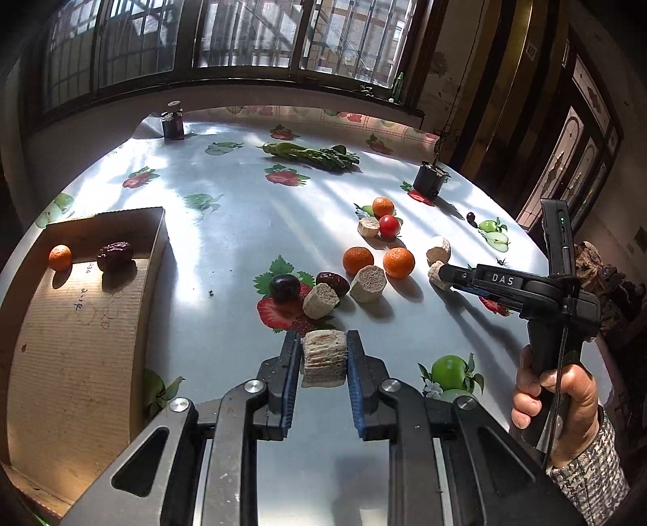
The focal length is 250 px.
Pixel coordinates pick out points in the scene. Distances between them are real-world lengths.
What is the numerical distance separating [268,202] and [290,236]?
76 millimetres

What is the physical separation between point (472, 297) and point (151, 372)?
0.349 m

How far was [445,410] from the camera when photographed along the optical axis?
6.7cm

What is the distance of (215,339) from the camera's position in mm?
179

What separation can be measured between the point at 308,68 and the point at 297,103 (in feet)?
0.861

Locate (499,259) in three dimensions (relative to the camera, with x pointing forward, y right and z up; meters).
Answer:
(0.354, 0.308, 0.023)

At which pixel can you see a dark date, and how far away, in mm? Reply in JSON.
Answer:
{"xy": [115, 255], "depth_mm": 184}

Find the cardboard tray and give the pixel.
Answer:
(81, 324)

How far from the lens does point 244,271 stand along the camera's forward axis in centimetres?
23.4

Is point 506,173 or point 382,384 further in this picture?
point 506,173

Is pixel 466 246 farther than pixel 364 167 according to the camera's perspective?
No

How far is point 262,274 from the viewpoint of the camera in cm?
23.6

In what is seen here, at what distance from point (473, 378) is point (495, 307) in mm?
124

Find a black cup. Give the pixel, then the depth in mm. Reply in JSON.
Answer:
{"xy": [429, 180], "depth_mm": 439}

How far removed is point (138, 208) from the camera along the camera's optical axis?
21.2 cm

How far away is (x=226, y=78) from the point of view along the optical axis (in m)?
0.883

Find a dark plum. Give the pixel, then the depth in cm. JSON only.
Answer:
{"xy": [284, 286], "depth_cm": 20.8}

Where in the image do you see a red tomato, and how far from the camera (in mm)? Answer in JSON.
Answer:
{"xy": [389, 225], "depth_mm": 305}

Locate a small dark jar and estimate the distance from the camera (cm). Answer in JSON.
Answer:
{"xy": [173, 121], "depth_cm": 45.1}

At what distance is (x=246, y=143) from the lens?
487 millimetres

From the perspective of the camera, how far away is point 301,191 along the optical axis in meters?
0.363

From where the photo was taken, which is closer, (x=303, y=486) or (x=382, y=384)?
(x=382, y=384)

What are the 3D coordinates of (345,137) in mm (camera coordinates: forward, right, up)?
(611, 63, 371)
